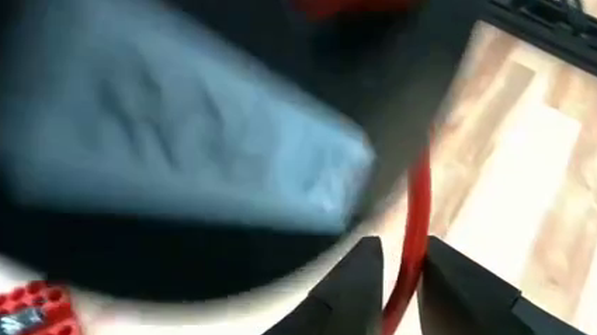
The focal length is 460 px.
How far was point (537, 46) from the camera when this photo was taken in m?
0.455

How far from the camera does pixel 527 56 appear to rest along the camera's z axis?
44.4cm

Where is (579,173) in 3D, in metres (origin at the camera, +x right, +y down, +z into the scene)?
(0.228, 0.004, 0.347)

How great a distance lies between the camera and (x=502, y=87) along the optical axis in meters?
0.407

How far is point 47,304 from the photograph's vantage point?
236 mm

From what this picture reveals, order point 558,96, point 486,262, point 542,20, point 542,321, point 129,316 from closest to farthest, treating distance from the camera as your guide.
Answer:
point 542,321 → point 129,316 → point 486,262 → point 558,96 → point 542,20

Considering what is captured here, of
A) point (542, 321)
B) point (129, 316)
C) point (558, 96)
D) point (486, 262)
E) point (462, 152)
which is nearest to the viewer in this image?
point (542, 321)

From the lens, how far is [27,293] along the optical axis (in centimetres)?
23.9

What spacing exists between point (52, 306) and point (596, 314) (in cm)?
31.4

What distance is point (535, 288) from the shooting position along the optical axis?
10.97 inches

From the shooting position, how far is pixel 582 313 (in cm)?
26.9

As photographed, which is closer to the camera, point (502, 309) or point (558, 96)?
point (502, 309)

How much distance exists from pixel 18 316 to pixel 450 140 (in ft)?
0.985

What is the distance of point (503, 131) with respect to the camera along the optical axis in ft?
1.215

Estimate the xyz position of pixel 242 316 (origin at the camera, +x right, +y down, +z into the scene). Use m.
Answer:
(-0.031, 0.083, 0.255)

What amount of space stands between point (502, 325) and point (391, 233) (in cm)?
24.0

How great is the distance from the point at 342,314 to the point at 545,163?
34.6cm

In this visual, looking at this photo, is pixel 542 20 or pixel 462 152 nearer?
pixel 462 152

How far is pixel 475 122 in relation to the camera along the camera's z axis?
37.3 centimetres

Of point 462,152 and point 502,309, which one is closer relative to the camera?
point 502,309

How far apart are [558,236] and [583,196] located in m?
0.051

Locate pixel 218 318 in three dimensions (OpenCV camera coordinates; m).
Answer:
(-0.043, 0.084, 0.253)

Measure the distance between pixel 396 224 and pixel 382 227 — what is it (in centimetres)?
1.0
